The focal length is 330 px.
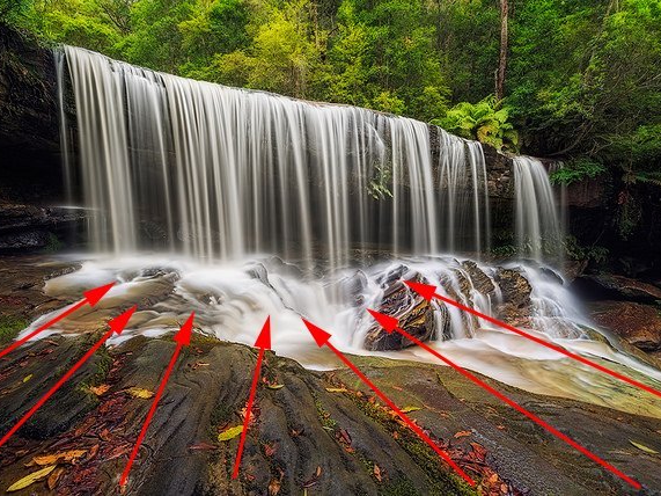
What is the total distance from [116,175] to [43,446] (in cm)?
775

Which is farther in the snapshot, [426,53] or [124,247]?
[426,53]

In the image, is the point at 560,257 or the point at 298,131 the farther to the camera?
the point at 560,257

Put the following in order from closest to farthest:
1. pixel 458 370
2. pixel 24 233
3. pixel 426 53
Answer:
1. pixel 458 370
2. pixel 24 233
3. pixel 426 53

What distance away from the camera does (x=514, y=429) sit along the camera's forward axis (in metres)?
2.77

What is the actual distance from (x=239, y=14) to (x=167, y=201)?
12.6 metres

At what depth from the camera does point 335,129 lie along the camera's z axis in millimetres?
10163

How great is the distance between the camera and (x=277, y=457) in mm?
1953

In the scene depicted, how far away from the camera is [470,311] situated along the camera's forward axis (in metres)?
7.12

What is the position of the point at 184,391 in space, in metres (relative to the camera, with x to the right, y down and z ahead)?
(-1.12, 1.10, 2.45)

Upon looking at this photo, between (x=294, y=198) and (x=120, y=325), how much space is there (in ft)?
23.7

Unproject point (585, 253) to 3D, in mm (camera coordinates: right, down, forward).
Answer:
(10084, 208, 13390)

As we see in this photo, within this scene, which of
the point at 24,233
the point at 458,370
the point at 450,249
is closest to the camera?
the point at 458,370

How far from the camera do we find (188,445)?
1917 millimetres

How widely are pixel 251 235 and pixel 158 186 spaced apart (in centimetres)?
299

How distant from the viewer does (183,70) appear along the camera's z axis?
15459 mm

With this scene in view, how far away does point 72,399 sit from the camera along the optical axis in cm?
215

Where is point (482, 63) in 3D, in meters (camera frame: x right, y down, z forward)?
(8.25, -10.10, 18.18)

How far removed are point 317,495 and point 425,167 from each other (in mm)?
10747

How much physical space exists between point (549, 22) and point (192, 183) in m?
17.4

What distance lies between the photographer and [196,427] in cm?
209

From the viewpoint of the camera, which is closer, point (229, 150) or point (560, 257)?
point (229, 150)

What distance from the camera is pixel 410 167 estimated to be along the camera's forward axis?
36.0 ft
